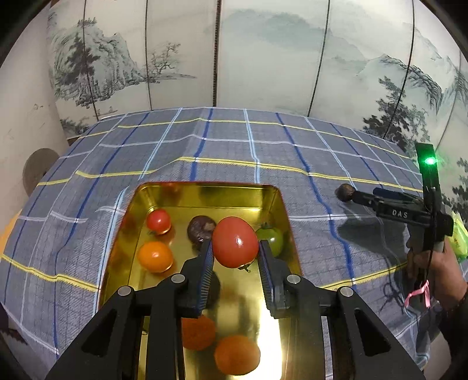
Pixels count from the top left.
- hey, quick one: if someone slid the gold-lined tin located at <205, 191> over to the red tomato located at <235, 242>, would it be getting closer to the camera or farther from it? Return JSON.
- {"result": "closer"}
- Is the red tomato located at <235, 242> too wide for gripper fingers that max out at 1 centimeter? Return JSON.
- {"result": true}
- Imagine the robot picked up the gold-lined tin located at <205, 191> and placed it at the painted folding screen. Would it have moved the object closer to the camera or farther from the camera? Return JSON.
- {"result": "farther"}
- Vertically in the image, from the gold-lined tin located at <205, 191> to the painted folding screen: up or down? Return JSON.
- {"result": "up"}
